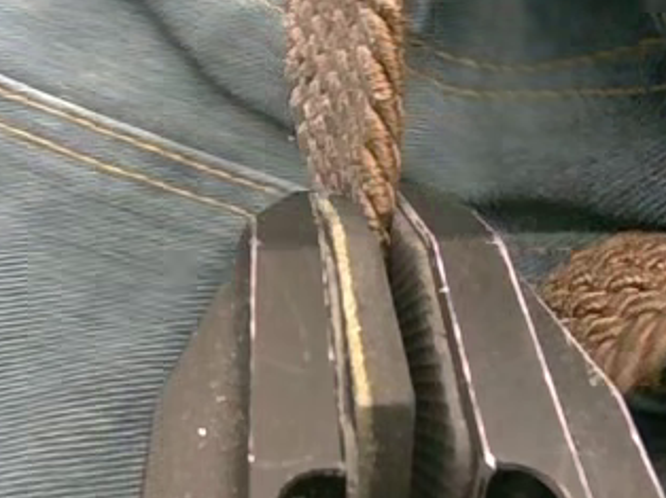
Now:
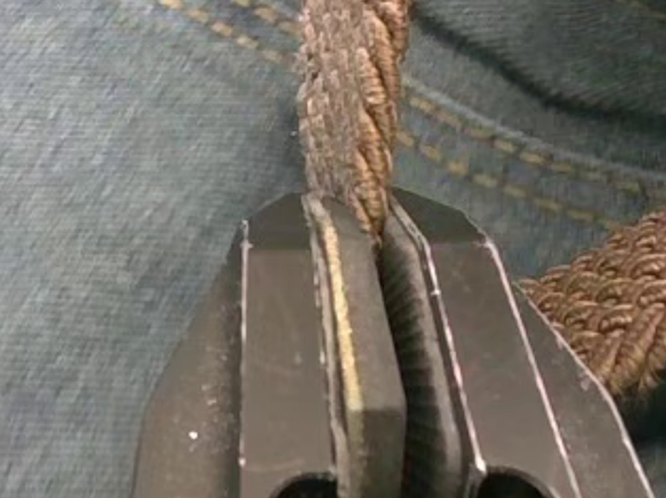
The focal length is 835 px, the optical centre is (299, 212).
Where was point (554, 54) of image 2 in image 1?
[450, 163]
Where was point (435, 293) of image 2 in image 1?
on the gripper
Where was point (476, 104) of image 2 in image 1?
hidden
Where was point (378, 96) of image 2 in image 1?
moved
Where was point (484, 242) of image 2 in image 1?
on the gripper
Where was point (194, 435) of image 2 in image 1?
on the gripper
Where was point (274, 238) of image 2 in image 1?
on the gripper
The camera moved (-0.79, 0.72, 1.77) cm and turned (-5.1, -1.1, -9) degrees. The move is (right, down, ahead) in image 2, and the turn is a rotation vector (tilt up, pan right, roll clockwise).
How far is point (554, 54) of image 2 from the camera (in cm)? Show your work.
In image 1: (450, 163)
Lens distortion: small
Without the rotation = (450, 163) rotated by (5.1, 1.1, 9) degrees = (480, 114)
Parallax in x = 480 - 554 = -74 px
Pixels from centre = 480 - 299 = 181 px
Depth = (focal length * move right - pixels from centre * move ahead) / parallax = (835 * (-0.79) - 181 * 1.77) / (-74) = (-659.65 - 320.37) / (-74) = -980.02 / (-74) = 13.2 cm
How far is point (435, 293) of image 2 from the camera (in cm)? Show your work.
In image 1: it moves with the camera, so can't triangulate
Estimated depth ~ 6.8 cm
